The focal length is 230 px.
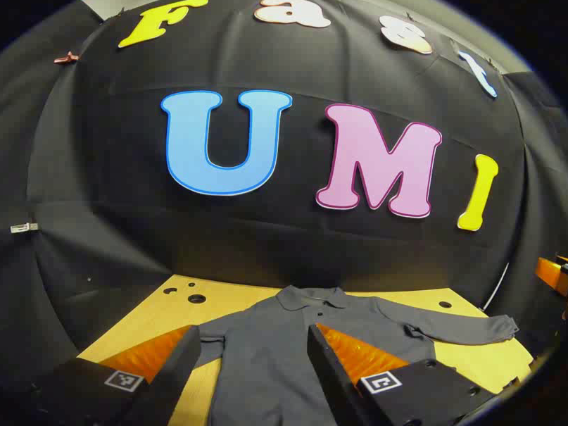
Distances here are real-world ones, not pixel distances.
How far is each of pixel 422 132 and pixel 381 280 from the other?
550 mm

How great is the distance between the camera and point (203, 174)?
55.4 cm

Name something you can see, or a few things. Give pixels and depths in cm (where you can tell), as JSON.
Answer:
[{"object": "wooden table", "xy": [481, 360]}, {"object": "dark grey long-sleeved shirt", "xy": [263, 378], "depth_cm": 29.6}]

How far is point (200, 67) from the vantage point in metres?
0.477

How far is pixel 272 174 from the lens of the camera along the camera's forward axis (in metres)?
0.565

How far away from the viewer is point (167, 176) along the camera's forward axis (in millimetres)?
560

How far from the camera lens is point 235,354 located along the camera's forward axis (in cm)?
35.1

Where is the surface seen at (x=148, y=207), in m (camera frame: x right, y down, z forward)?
(-0.399, -0.026, 0.586)

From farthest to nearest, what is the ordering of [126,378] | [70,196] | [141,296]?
[141,296]
[70,196]
[126,378]

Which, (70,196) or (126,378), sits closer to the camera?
(126,378)

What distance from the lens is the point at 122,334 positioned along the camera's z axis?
34.3 centimetres

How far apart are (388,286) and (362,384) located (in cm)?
74.5

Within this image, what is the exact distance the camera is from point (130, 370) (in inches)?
2.49

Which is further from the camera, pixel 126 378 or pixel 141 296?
pixel 141 296

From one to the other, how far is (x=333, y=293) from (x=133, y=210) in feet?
2.275

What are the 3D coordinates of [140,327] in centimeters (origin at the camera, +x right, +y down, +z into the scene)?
(-33.6, 30.6, 39.1)

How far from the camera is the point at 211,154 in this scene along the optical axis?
0.544m

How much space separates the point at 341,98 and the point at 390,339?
2.228ft
